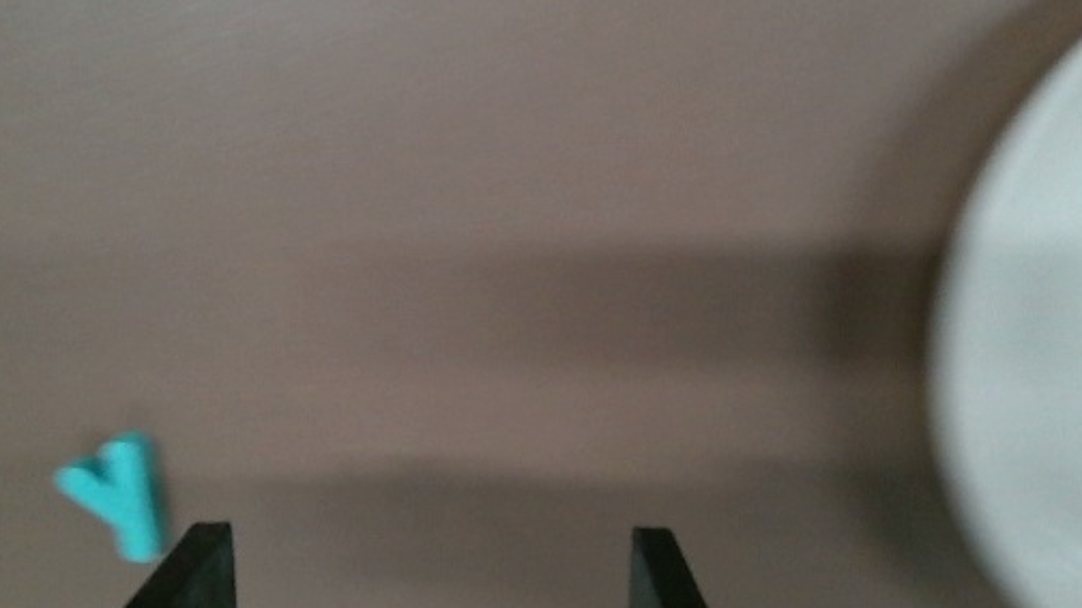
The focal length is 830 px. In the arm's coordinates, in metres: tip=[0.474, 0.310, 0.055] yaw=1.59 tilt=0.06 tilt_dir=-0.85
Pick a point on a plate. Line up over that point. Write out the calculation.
Plate: pixel (1053, 344)
Spot straight below the gripper: (460, 445)
Offset right in the picture ≈ 0.149 m
Offset up in the picture ≈ 0.029 m
Picture right, in the arm's axes = (cos(yaw), sin(yaw)) = (cos(1.59), sin(1.59)) = (-0.019, 1.000)
Picture up, in the arm's axes = (-sin(yaw), cos(yaw)) = (-1.000, -0.019)
Move = offset right × picture right + offset up × picture up = 0.149 × (-0.019, 1.000) + 0.029 × (-1.000, -0.019) = (-0.032, 0.148) m
New position = tip + move = (0.474, 0.310) + (-0.032, 0.148) = (0.442, 0.458) m
Distance to move = √((-0.032)² + 0.148²) = 0.151 m
Lined up to begin with (within 0.02 m)? 0.151 ≥ 0.02, so no
